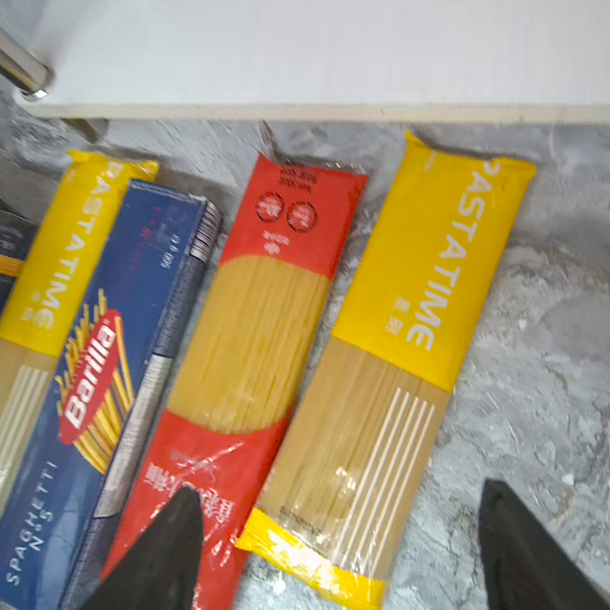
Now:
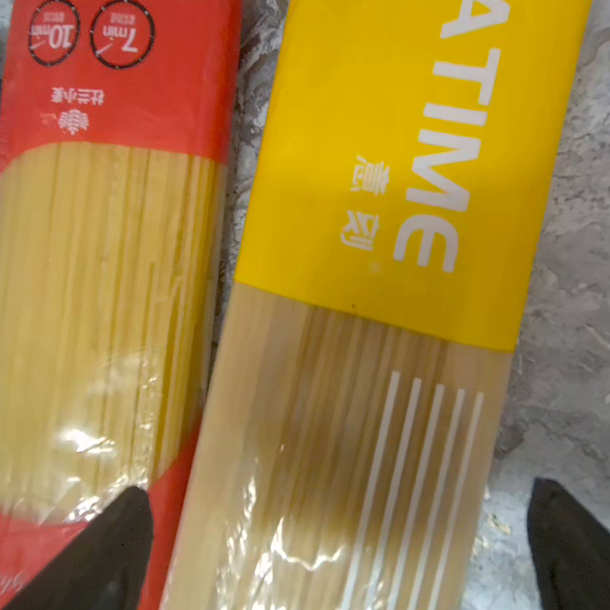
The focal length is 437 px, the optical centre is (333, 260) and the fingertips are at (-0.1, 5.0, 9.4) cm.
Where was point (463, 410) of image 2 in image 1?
[425, 411]
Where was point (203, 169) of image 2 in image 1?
[324, 281]
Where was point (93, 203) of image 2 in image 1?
[273, 285]
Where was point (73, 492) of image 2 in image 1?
[233, 420]
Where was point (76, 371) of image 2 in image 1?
[247, 362]
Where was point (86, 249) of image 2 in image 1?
[265, 306]
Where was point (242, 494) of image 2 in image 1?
[320, 434]
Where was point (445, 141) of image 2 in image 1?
[434, 297]
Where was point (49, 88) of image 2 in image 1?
[262, 230]
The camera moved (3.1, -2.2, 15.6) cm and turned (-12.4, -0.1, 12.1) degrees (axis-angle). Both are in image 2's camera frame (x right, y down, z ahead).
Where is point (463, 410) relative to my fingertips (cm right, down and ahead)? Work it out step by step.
In image 1: (425, 411)
Lens distortion: small, but non-square pixels can throw off triangulation
Depth ≈ 11.1 cm
Right of the camera ≈ 3.3 cm
Down from the camera ≈ 3.6 cm
Offset = (right, down, depth) - fingertips = (3.3, 3.6, 11.1) - (-0.1, 5.0, 9.4) = (3.4, -1.4, 1.7) cm
Between the fingers? no
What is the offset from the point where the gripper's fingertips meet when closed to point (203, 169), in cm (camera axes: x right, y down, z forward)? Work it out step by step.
In image 1: (324, 281)
Lens distortion: small
Corrected for the turn = (324, 281) rotated by (12.4, 0.1, -12.1) degrees = (319, 188)
Shift in x = 319 - 203 = 116 px
Pixels from centre = 319 - 333 = -14 px
Depth = (focal length * move right - pixels from centre * move ahead) / shift = (437 * 3.1 - (-14) * 15.6) / 116 = (1354.7 - (-218.4)) / 116 = 1573.1 / 116 = 13.6 cm
Right of the camera ≈ -4.0 cm
Down from the camera ≈ -2.6 cm
Offset = (right, down, depth) - fingertips = (-4.0, -2.6, 13.6) - (-0.1, 5.0, 9.4) = (-3.9, -7.6, 4.2) cm
Between the fingers? no
